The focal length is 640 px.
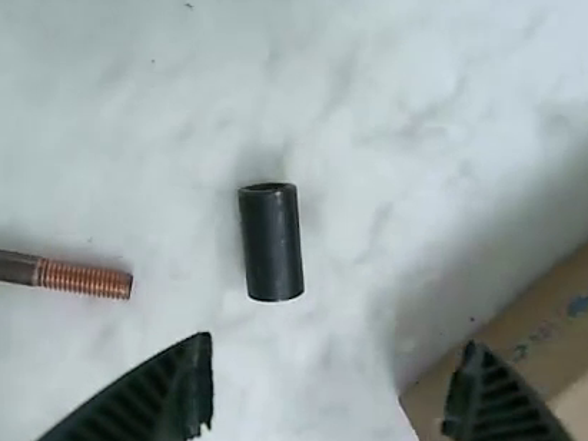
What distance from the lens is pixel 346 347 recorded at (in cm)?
21.3

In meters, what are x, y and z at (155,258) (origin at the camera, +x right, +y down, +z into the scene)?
(-0.044, 0.012, 0.202)

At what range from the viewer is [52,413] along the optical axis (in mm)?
208

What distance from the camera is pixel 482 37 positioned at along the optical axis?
0.645ft

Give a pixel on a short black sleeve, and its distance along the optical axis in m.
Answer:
(269,241), 0.189 m

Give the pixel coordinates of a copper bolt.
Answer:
(2, 262)

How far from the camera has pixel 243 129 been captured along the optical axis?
196 mm

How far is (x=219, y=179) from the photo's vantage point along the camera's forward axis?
0.198 m

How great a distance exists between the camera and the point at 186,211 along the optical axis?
199mm

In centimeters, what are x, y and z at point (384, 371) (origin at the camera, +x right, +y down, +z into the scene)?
(3.0, 5.1, 21.6)

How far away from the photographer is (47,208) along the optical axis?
195 millimetres

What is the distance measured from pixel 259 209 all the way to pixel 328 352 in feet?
0.189

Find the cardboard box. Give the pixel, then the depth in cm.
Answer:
(560, 330), 18.8 cm

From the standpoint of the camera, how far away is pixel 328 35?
0.192 metres

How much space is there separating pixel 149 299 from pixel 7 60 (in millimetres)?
83

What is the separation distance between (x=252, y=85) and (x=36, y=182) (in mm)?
72

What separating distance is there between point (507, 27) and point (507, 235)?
0.062 metres
